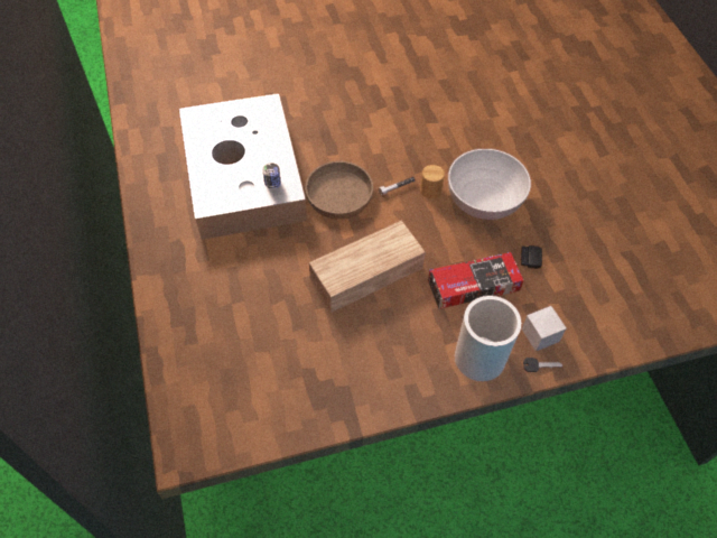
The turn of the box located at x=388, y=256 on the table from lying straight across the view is 30 degrees.
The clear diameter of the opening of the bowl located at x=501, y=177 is 0.111m.
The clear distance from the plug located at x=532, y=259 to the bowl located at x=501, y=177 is 0.046m.
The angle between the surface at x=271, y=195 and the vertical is 90 degrees.
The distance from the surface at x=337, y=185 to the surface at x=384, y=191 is 0.071m.
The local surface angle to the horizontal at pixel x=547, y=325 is 0 degrees.
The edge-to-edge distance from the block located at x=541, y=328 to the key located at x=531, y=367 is 0.011m.
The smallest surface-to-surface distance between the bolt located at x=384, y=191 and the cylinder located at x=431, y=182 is 0.011m.
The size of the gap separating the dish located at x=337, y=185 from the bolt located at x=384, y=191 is 0.009m.
